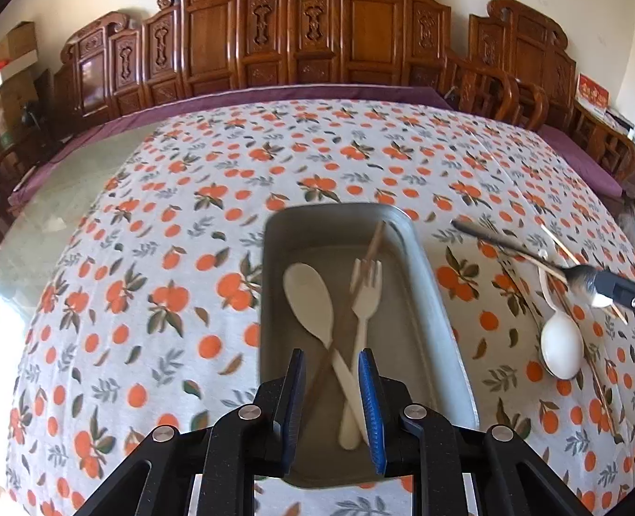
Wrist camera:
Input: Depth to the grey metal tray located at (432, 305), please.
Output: Close to 19.3 centimetres.
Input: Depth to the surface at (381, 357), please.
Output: Close to 20.9 centimetres.
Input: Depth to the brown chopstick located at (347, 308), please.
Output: Close to 23.8 centimetres.
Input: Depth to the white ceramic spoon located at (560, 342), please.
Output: Close to 17.2 centimetres.
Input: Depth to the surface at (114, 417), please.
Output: Close to 17.1 centimetres.
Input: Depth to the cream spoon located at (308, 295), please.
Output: Close to 22.4 centimetres.
